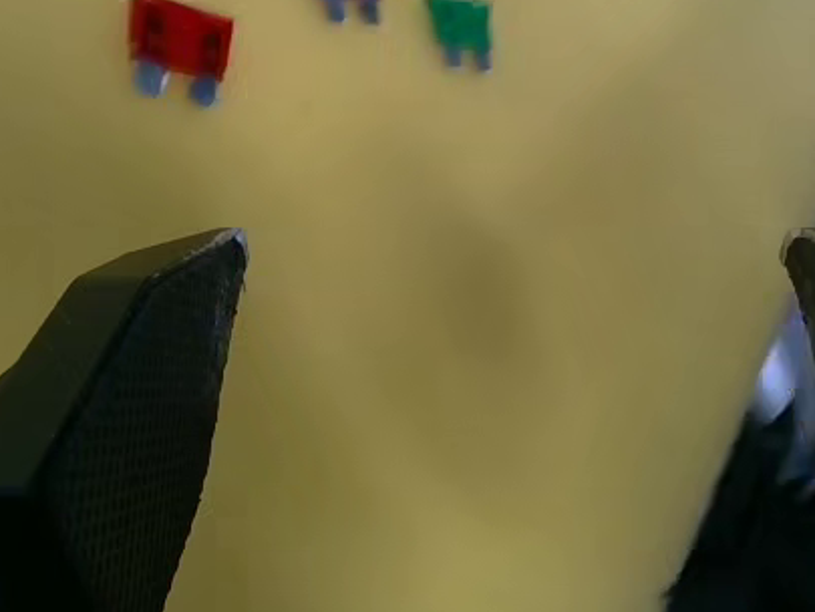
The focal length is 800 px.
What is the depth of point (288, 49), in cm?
16.8
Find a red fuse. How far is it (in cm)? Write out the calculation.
Position in the image: (182, 37)
Edge pixels: (129, 40), (227, 58)
Span in the image = sqrt((227 - 129)**2 + (58 - 40)**2) = 100 px
Actual span ~ 1.8 cm
Depth = focal length * actual span / span in the image = 800 * 1.8 / 100 = 14.4 cm
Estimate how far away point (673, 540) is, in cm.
19.1
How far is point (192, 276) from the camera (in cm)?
8.4
